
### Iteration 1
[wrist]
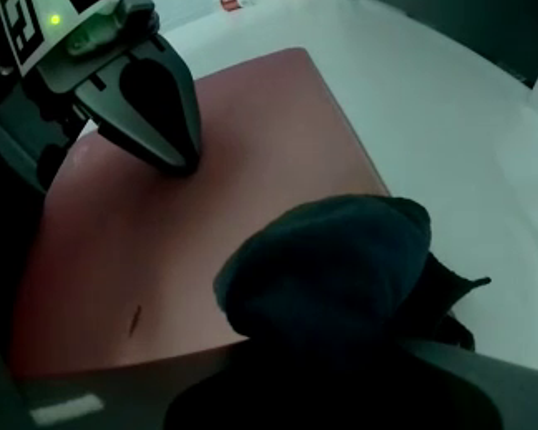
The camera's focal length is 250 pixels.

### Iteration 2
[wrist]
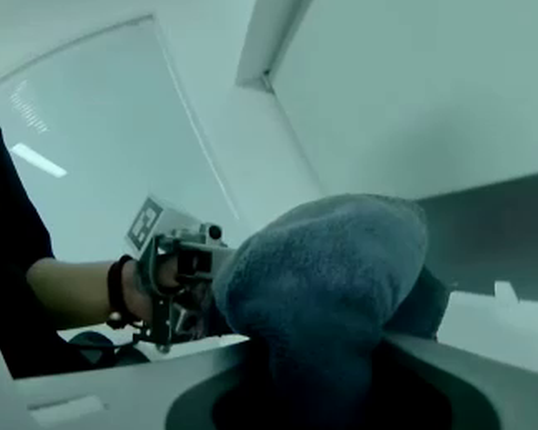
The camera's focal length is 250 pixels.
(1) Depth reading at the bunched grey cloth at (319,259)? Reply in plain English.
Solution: Depth: 0.088 m.
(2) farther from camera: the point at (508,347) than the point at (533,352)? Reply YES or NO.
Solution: YES.
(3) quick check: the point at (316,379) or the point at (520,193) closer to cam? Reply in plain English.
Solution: It's the point at (316,379).
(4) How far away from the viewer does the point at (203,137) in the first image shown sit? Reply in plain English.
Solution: 0.245 m or so.
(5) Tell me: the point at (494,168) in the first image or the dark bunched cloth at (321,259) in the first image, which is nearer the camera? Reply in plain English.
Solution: The dark bunched cloth at (321,259) in the first image is nearer.
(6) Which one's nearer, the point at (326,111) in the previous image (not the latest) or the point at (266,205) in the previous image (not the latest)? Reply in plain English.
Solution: The nearer one is the point at (266,205) in the previous image (not the latest).
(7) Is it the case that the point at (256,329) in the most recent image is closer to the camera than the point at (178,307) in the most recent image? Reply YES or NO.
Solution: YES.
